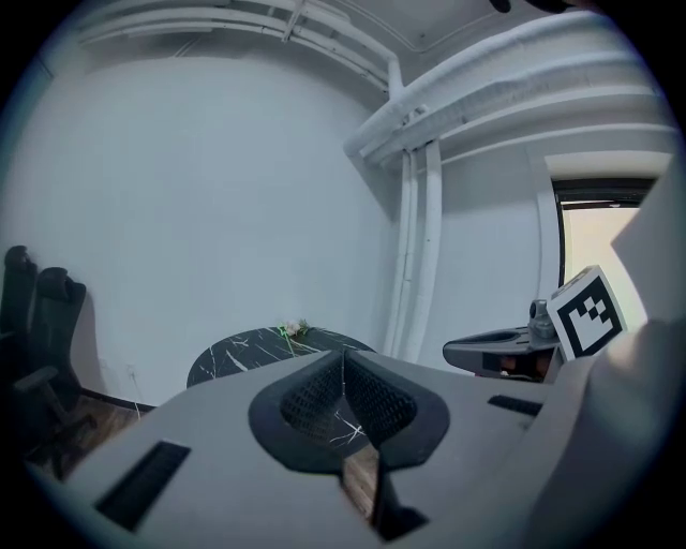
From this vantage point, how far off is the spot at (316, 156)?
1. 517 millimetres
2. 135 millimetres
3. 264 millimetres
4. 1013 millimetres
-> 4
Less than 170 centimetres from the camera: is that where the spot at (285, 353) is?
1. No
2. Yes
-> 2
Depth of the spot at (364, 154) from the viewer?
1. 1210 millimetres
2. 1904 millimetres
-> 1
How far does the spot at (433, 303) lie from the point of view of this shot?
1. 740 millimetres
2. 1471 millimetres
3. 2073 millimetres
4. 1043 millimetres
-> 4
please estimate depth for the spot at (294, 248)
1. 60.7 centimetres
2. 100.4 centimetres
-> 2
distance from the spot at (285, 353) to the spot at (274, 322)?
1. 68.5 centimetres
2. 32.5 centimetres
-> 2
